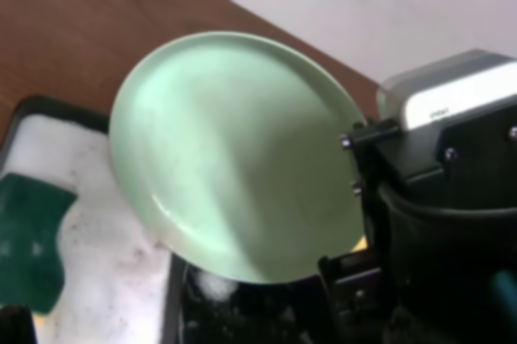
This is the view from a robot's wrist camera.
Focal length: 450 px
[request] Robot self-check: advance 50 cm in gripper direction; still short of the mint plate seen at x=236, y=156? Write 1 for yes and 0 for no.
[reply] 0
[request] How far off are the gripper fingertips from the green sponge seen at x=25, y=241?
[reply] 32.4 cm
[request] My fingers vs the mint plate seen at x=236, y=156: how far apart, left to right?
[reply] right by 1.7 cm
